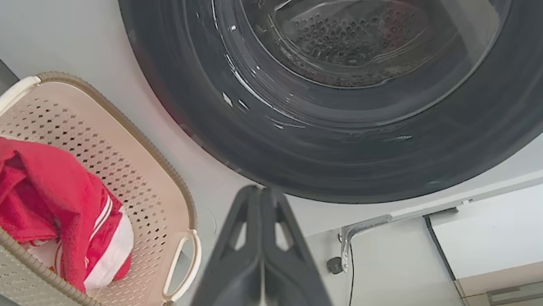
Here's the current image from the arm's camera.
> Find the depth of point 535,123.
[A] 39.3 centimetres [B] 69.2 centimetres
A
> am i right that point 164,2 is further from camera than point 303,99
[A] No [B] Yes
A
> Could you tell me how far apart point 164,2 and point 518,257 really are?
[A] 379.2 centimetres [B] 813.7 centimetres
A
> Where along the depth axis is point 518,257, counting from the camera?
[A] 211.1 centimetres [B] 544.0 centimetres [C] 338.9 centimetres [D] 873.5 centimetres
C
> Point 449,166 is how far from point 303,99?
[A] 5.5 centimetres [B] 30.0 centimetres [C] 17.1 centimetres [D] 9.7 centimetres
C
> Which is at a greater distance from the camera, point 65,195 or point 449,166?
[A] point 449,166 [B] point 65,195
A
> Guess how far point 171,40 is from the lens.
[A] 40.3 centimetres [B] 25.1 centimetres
A
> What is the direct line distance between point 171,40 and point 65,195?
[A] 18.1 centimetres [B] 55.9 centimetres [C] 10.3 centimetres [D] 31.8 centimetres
A
